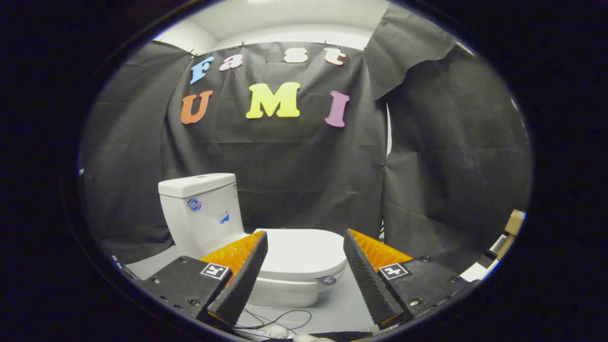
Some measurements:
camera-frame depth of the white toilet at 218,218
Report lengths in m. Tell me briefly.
Depth: 0.472m.

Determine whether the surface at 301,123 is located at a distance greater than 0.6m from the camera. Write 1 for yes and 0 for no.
1

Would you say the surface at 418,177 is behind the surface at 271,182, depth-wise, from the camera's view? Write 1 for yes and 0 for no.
0

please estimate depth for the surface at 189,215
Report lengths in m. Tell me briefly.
0.311m, roughly.

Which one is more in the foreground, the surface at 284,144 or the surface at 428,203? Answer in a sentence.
The surface at 428,203 is in front.

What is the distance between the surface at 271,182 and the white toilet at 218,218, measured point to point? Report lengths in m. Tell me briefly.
Just about 0.667m.

